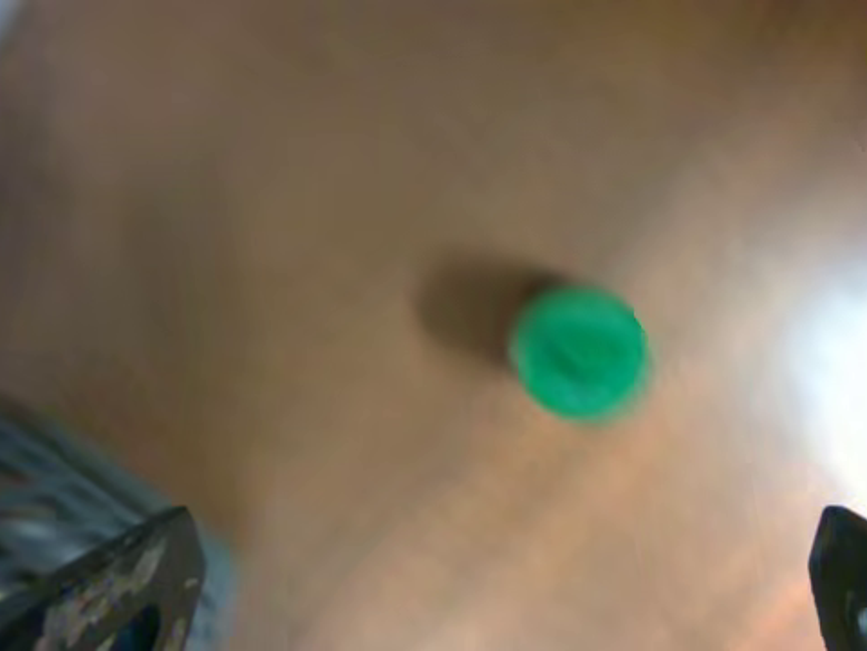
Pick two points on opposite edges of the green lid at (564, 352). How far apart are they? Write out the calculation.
Physical size ≈ 6.7 cm
Endpoints: (510, 352), (647, 352)
Apparent size = 647 − 510 = 137 px
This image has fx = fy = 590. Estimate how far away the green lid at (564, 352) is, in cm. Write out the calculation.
Distance from the camera = focal length × physical size / apparent size = 590 × 6.7 / 137 = 28.9 cm
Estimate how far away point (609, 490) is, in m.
0.380
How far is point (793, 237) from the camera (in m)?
0.355
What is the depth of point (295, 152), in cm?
36.8
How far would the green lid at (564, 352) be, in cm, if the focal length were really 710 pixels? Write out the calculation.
Distance from the camera = focal length × physical size / apparent size = 710 × 6.7 / 137 = 34.7 cm
